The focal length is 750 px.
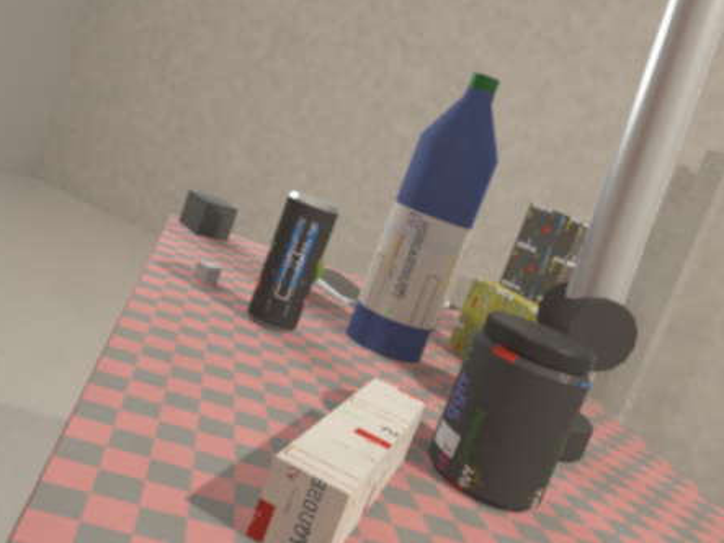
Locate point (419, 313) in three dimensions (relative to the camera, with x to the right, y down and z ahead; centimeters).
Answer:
(6.0, 4.3, 79.3)

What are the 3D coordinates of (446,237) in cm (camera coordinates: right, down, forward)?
(8.8, -3.5, 77.8)

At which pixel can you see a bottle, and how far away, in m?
[429, 228], 0.774 m

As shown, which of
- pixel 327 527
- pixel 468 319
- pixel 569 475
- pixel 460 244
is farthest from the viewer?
pixel 468 319

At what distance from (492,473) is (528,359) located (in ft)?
0.269

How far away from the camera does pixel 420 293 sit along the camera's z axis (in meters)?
0.787

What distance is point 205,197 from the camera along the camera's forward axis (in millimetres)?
1063

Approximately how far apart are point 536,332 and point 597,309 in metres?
0.142

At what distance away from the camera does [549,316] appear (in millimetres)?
697

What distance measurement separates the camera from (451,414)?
545mm

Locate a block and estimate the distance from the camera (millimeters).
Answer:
(208, 216), 1039 millimeters

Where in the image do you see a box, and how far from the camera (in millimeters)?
[334,475], 377 millimeters

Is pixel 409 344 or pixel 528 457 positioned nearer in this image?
pixel 528 457

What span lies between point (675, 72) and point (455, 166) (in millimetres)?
221

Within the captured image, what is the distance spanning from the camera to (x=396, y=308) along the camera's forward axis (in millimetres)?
788

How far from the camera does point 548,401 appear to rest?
51.3cm

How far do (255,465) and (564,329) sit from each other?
12.80 inches

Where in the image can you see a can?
(293, 262)

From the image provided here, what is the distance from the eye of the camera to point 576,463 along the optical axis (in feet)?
2.275

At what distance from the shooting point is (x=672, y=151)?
25.54 inches

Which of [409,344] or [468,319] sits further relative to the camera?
[468,319]
